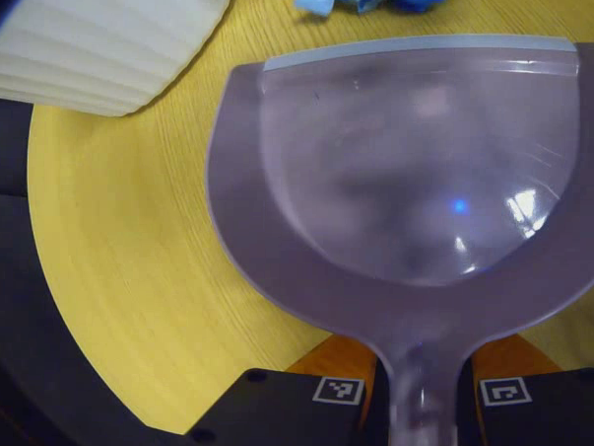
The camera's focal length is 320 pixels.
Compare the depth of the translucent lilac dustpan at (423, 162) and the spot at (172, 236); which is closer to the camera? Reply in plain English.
Looks like the translucent lilac dustpan at (423, 162).
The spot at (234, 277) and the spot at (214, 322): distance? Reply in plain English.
4.4 centimeters
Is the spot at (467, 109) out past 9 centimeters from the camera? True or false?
True.
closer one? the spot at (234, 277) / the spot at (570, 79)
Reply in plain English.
The spot at (570, 79).
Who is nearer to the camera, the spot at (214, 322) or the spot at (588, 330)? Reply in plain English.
The nearer one is the spot at (588, 330).
